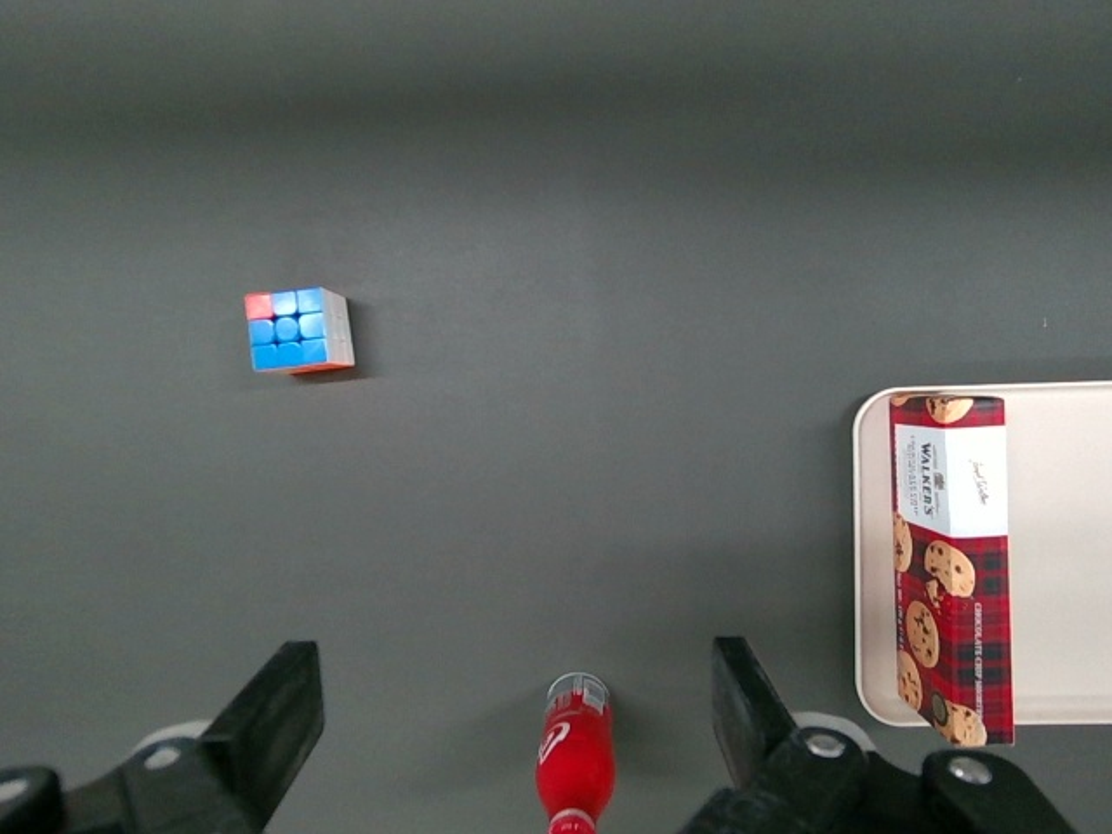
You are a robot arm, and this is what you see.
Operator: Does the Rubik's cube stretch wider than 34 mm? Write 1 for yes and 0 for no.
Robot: 1
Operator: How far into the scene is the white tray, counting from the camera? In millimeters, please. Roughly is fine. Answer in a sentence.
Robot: Looking through the camera, the white tray is about 522 mm away.
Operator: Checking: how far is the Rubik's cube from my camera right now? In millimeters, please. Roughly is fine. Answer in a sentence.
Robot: The distance from the camera to the Rubik's cube comes out to 482 mm.
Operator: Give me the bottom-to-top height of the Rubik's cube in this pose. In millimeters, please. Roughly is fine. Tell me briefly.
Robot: The Rubik's cube rises 58 mm from the table.
